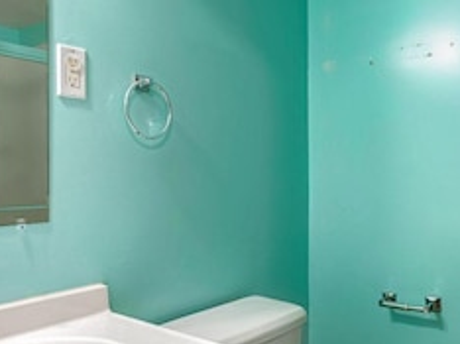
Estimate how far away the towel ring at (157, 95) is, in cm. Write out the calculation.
Endpoints: (148, 75), (148, 146)
True size: about 19.2 cm
Size in the image = 146 - 75 = 71 px
Focal length: about 480 px
Depth = focal length * true size / size in the image = 480 * 19.2 / 71 = 129.8 cm
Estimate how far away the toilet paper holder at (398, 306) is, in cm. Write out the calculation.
Endpoints: (378, 300), (442, 306)
True size: about 22.8 cm
Size in the image = sqrt((442 - 378)^2 + (306 - 300)^2) = 64 px
Depth = focal length * true size / size in the image = 480 * 22.8 / 64 = 171.0 cm
